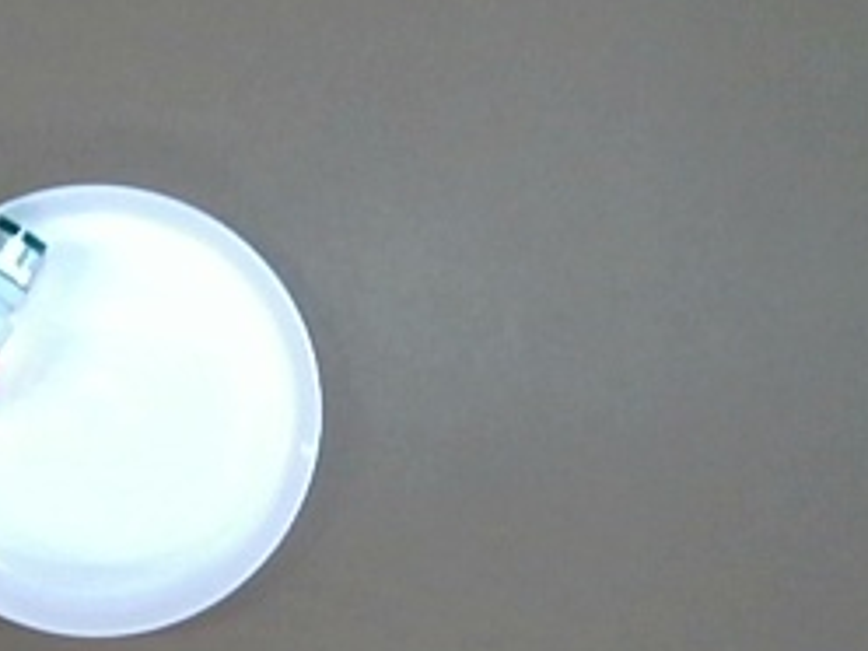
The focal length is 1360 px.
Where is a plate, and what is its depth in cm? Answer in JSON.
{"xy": [103, 491], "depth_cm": 57.0}
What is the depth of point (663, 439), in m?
0.587
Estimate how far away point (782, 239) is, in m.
0.587
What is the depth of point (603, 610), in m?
0.589
